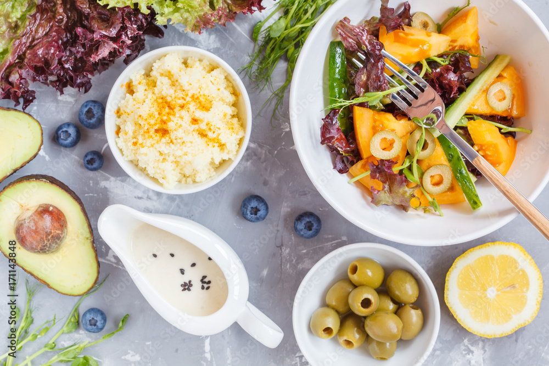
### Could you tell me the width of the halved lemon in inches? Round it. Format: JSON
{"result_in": 3}

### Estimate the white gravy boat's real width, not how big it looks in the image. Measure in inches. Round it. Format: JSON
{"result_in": 3}

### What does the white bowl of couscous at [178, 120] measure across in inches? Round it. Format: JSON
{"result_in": 4}

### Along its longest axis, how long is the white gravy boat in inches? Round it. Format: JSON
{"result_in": 6}

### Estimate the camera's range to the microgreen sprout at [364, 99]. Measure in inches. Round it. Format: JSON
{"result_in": 12}

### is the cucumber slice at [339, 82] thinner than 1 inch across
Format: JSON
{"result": true}

